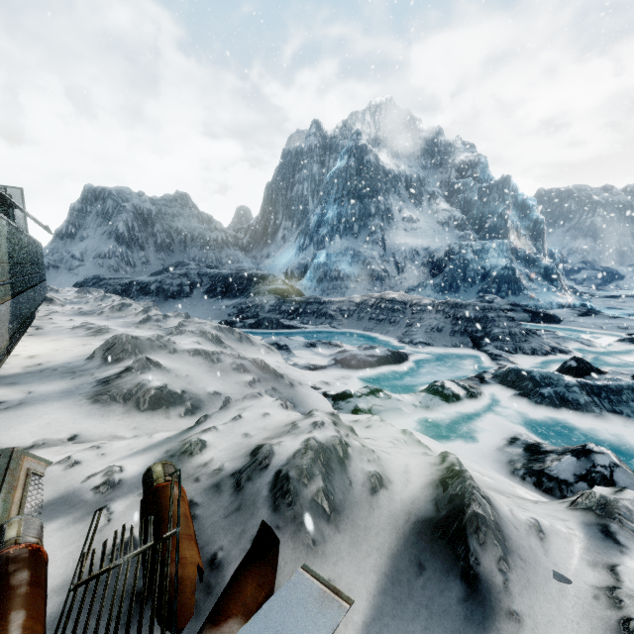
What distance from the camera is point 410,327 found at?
13.2 metres

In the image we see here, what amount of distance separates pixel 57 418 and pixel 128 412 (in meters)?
0.75

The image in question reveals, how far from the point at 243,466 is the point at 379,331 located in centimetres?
1163

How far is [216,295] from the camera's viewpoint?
19.6 m

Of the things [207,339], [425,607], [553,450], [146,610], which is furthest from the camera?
[207,339]

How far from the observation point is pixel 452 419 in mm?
6250

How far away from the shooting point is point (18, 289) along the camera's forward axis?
318 inches

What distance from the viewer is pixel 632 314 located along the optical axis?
65.4 ft

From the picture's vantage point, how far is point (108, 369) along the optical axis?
5.33m

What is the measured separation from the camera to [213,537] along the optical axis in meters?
2.09

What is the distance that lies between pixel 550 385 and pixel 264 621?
763cm

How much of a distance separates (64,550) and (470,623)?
251 centimetres

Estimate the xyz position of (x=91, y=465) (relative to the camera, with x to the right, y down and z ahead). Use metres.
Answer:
(-2.05, 1.35, 2.88)

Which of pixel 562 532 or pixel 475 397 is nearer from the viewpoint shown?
pixel 562 532

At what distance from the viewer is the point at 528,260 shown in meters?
25.8

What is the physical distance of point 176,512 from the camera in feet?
6.67

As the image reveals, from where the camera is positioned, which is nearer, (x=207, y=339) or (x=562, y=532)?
(x=562, y=532)

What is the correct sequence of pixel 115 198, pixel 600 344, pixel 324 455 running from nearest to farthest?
1. pixel 324 455
2. pixel 600 344
3. pixel 115 198

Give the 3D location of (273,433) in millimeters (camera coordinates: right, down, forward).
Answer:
(-413, 1117, 3041)

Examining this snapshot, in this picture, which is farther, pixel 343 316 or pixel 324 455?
pixel 343 316

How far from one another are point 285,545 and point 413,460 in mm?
1483

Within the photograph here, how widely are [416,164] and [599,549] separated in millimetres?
52276

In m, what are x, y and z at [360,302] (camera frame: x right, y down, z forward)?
(2.24, -0.75, 16.47)
